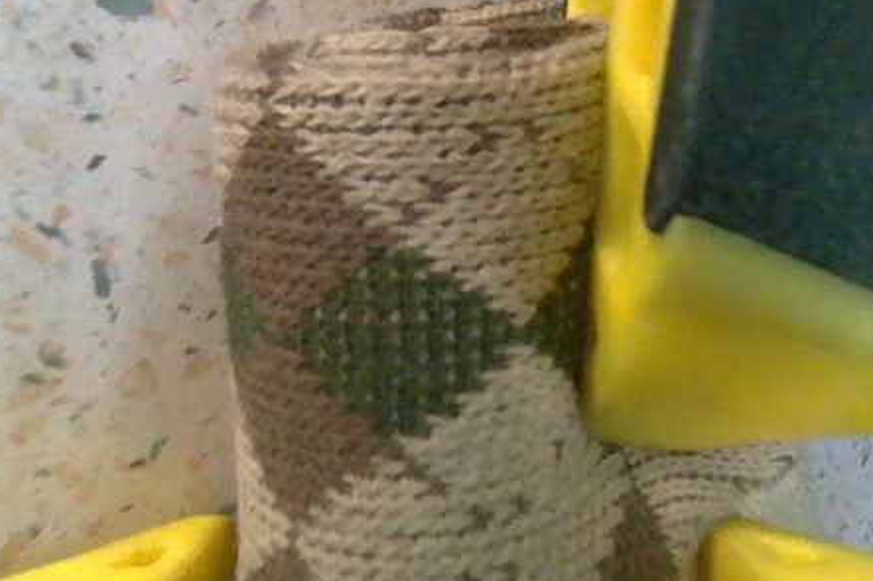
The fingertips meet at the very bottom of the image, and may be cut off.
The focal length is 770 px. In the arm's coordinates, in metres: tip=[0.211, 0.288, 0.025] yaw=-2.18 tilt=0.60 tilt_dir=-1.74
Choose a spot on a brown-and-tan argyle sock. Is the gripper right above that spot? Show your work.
Brown-and-tan argyle sock: pixel (426, 359)
Where the gripper would land: (459, 554)
Offset right in the image ≈ -0.014 m
Offset up in the image ≈ 0.033 m
Image right, in the arm's axes = (cos(yaw), sin(yaw)) = (cos(-2.18), sin(-2.18)) = (-0.572, -0.820)
Image up, in the arm's axes = (-sin(yaw), cos(yaw)) = (0.820, -0.572)
Move = offset right × image right + offset up × image up = -0.014 × (-0.572, -0.820) + 0.033 × (0.820, -0.572) = (0.035, -0.007) m
Goal = tip + move = (0.211, 0.288) + (0.035, -0.007) = (0.246, 0.281) m
Length of the move = √(0.035² + (-0.007)²) = 0.036 m
Lined up (within 0.02 m)? 0.036 ≥ 0.02, so no
